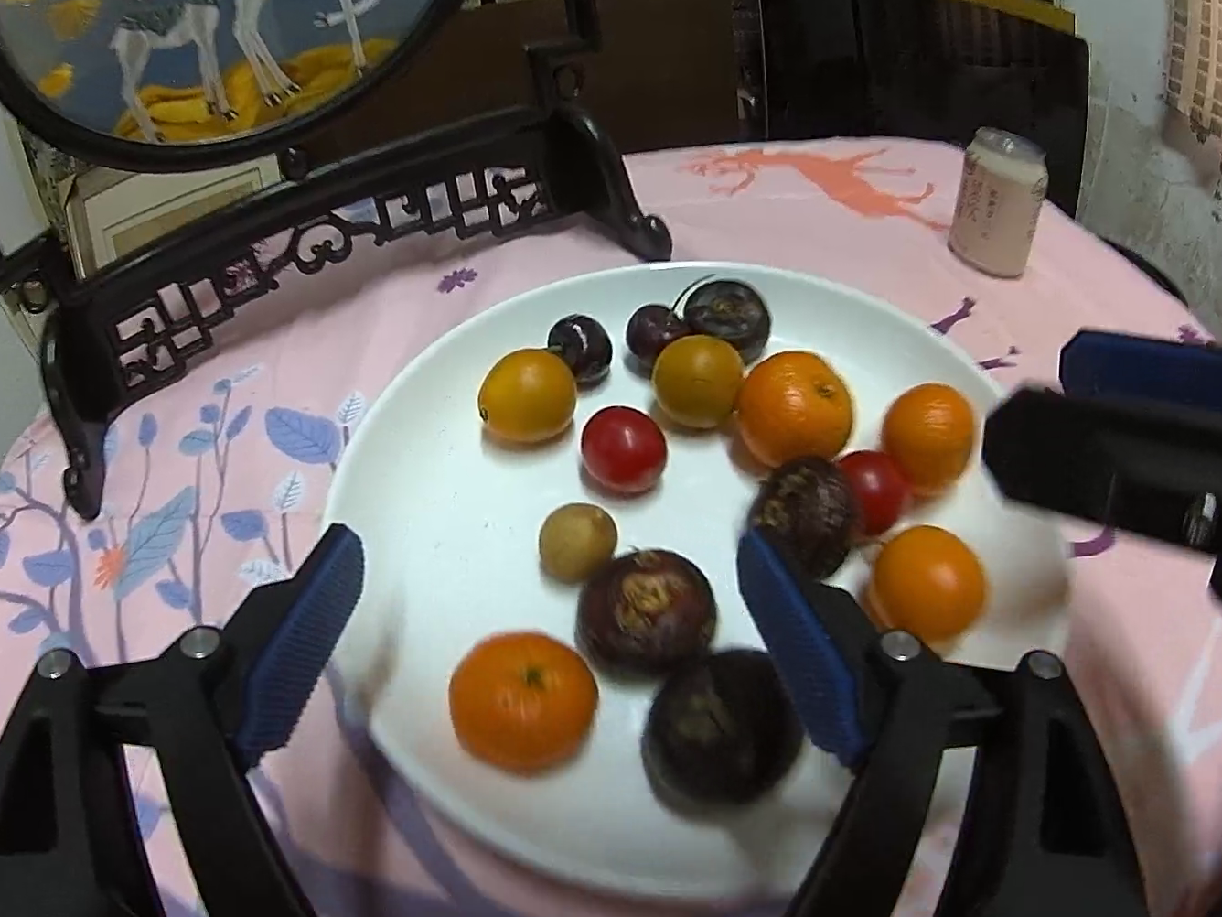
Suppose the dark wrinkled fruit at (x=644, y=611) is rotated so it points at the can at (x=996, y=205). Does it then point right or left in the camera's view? right
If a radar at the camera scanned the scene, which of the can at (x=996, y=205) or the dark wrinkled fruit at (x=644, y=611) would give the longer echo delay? the can
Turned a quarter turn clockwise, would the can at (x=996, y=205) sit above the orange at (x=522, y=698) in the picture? no
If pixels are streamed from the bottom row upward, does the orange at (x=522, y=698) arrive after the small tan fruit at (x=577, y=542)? no
